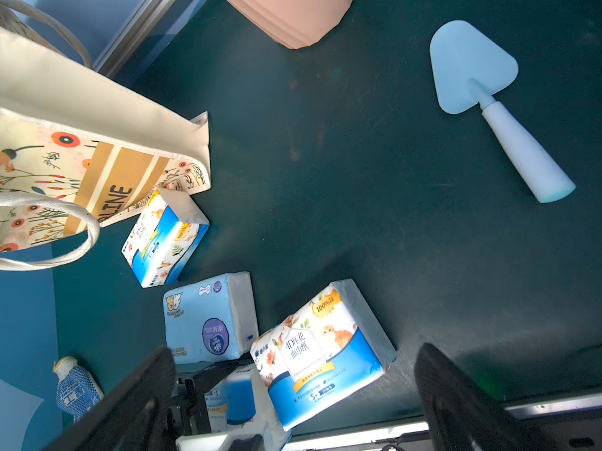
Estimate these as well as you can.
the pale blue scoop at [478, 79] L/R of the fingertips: right
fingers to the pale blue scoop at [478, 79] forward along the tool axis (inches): 9.6
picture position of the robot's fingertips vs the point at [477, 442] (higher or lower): higher
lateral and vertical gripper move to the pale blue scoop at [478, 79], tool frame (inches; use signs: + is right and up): (7.8, 3.5)
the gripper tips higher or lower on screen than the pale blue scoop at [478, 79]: lower
